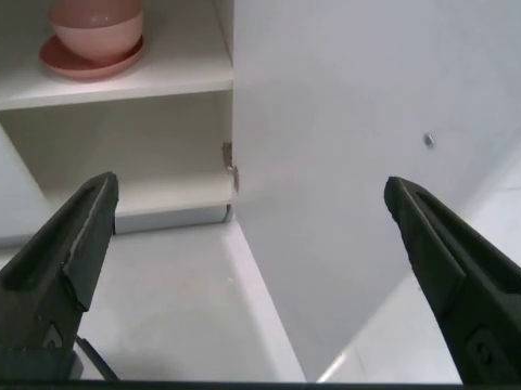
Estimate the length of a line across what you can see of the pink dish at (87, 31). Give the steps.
Physical size ≈ 12.3 cm
Edge pixels: (54, 31), (141, 31)
Size in pixels = 141 − 54 = 87 px
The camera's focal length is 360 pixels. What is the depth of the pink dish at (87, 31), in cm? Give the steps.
Depth = focal length × physical size / size in pixels = 360 × 12.3 / 87 = 50.9 cm
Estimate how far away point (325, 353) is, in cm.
45.2
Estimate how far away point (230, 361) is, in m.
0.661
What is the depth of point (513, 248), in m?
0.845
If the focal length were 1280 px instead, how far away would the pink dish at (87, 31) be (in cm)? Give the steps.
Depth = focal length × physical size / size in pixels = 1280 × 12.3 / 87 = 181.0 cm
